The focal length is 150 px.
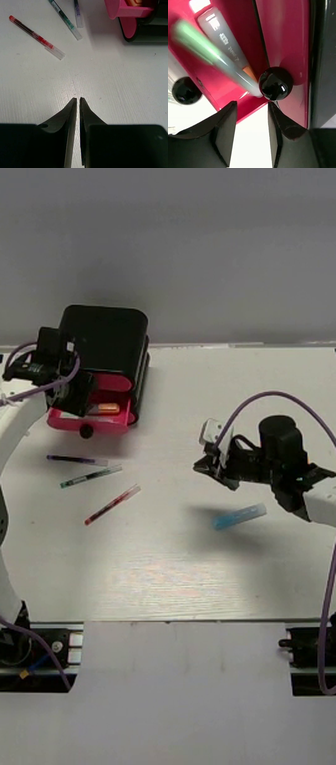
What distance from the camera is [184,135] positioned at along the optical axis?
67mm

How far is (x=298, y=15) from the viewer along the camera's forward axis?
0.281 feet

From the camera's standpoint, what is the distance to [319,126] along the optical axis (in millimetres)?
168

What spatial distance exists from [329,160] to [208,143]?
54mm

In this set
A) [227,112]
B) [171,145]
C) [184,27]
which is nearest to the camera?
[171,145]

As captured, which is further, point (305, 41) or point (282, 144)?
point (305, 41)

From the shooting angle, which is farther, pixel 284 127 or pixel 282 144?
pixel 284 127

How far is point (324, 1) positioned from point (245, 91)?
0.175 m

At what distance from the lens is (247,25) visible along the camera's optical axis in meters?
0.173

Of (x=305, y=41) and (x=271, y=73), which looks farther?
(x=271, y=73)

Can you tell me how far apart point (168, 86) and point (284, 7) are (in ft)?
0.720

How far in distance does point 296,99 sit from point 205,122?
88 millimetres

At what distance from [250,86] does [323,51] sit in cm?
11.2

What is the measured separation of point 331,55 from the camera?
4.08 inches

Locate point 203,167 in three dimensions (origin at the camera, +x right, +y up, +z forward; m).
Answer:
(-0.022, -0.037, 0.068)

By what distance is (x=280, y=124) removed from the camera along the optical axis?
0.283ft

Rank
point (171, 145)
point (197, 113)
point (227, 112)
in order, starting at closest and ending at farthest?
1. point (171, 145)
2. point (227, 112)
3. point (197, 113)

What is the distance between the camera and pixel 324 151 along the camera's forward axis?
31 millimetres

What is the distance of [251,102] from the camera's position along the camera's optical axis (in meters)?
0.232

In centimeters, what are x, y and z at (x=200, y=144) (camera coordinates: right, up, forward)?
(-2.0, -2.3, 5.9)

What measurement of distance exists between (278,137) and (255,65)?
14.0 centimetres

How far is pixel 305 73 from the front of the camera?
0.358 feet

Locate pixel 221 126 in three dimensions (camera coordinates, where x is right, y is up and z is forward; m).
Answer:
(-0.018, -0.025, 0.090)
